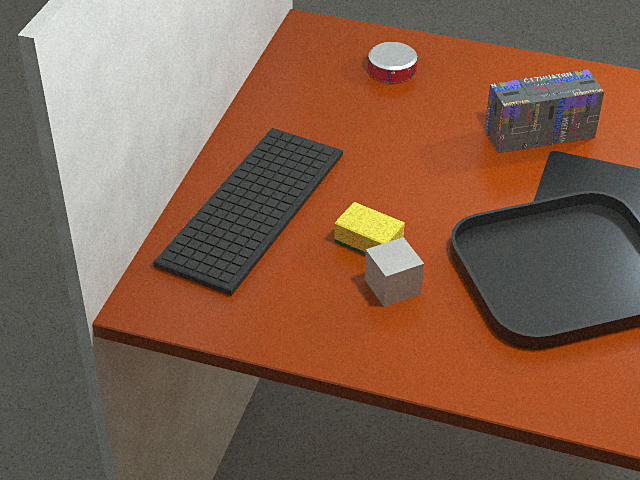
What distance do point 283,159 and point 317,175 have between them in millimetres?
65

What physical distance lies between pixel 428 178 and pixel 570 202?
0.734 feet

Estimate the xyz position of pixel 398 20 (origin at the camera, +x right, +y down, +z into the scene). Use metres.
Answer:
(0.242, -0.678, 3.673)

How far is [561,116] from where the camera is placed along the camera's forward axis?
190.4 centimetres

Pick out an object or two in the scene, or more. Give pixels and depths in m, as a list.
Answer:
- box [543, 110]: 1.886 m
- tray [553, 268]: 1.720 m

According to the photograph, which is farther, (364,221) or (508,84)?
(508,84)

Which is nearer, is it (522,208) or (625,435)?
(625,435)

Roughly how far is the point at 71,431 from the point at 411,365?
3.738ft

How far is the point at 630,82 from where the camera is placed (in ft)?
6.793

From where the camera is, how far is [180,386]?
2083mm

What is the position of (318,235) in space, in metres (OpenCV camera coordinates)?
(-0.002, -0.007, 1.779)

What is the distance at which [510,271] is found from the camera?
5.629 feet

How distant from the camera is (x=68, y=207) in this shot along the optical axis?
149.5cm

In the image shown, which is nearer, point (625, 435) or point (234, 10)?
point (625, 435)

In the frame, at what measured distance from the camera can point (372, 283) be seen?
1685 millimetres

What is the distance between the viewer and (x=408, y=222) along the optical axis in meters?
1.801

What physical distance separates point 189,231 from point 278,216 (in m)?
0.135

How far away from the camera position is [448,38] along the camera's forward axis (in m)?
2.171
